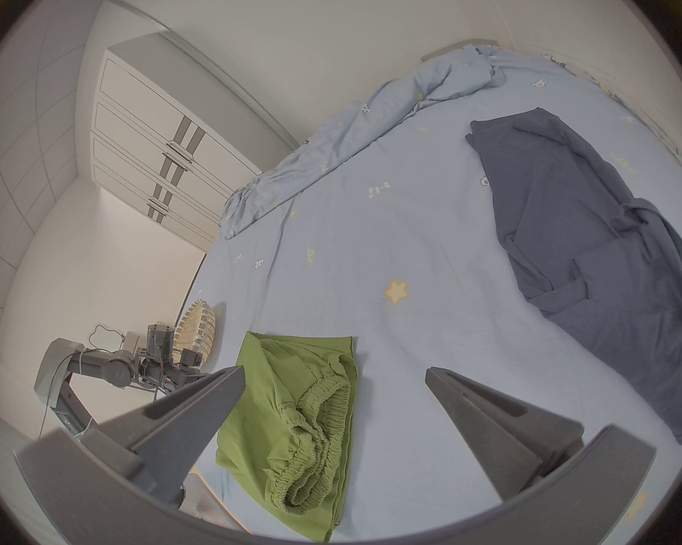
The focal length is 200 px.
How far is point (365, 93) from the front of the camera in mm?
1110

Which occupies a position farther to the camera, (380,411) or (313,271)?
(313,271)

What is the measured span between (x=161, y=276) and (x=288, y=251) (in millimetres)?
2965

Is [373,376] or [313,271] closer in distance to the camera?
[373,376]

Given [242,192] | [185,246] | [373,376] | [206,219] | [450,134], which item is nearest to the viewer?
[373,376]

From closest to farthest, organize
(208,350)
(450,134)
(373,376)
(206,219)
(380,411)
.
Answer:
(380,411)
(373,376)
(450,134)
(208,350)
(206,219)

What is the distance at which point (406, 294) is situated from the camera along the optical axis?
26.0cm

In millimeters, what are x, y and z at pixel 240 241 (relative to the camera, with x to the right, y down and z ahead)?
(-443, -139, 817)

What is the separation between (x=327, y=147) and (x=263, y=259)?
1.380 ft

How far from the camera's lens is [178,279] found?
7.921 ft

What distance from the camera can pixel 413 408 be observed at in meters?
0.184

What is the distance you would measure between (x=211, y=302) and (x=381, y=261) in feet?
2.373

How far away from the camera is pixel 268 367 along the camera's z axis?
237mm

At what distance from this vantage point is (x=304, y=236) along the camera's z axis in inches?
19.34

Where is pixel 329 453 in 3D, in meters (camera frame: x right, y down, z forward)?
(-0.012, 0.215, 0.186)

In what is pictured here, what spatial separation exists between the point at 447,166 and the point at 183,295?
3.518m

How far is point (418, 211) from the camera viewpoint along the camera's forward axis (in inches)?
12.36

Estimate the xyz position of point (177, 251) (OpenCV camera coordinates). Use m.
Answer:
(-2.175, -0.288, 2.169)

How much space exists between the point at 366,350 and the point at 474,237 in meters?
0.207

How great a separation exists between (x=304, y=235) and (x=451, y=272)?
1.171ft

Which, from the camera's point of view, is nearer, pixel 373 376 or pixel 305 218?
pixel 373 376

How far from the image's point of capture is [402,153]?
42.2 cm

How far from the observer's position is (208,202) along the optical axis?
57.75 inches
